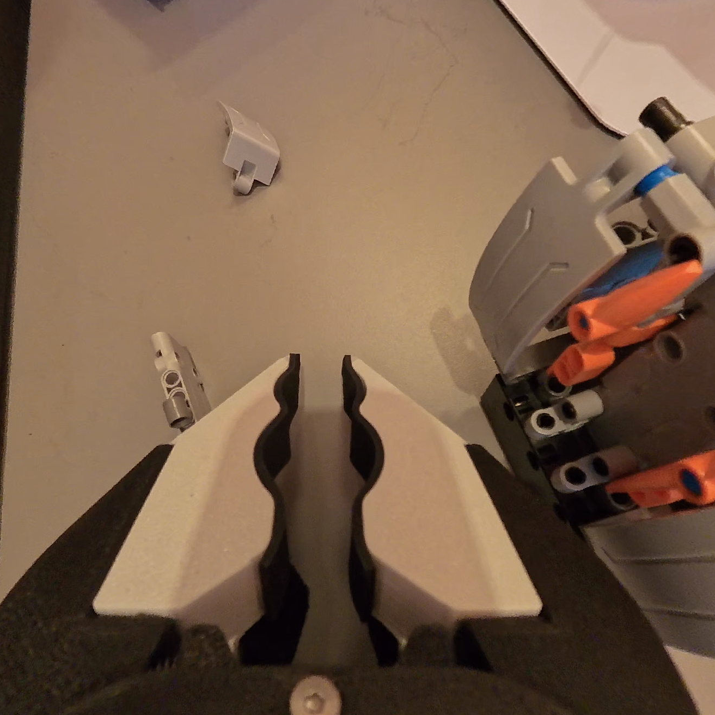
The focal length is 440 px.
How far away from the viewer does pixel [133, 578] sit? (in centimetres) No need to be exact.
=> 6
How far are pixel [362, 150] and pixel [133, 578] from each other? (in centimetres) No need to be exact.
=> 21
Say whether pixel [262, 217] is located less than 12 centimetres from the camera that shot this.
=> no
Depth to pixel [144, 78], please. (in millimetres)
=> 251
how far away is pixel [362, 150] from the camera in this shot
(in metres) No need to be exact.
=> 0.22
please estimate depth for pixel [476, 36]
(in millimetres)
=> 240
